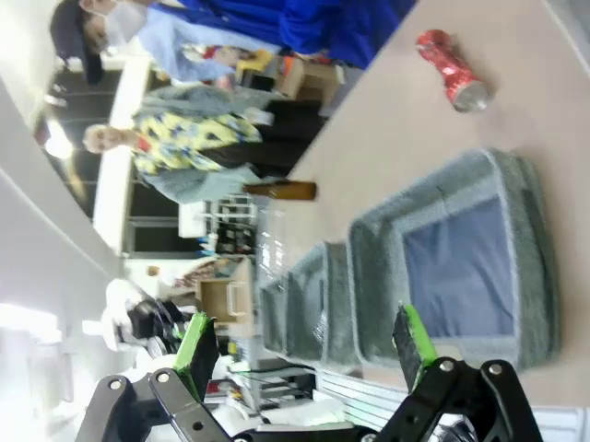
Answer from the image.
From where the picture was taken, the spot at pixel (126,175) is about 5.02 m away.
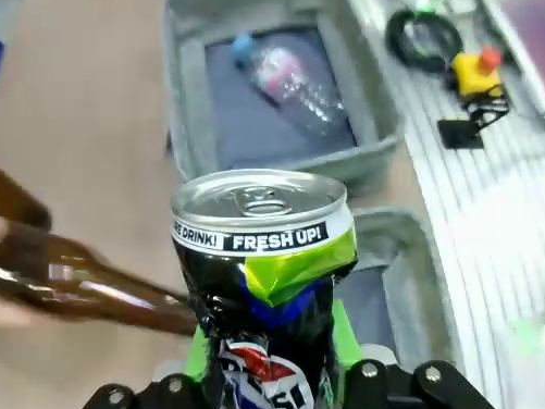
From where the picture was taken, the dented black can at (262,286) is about 0.11 m away.
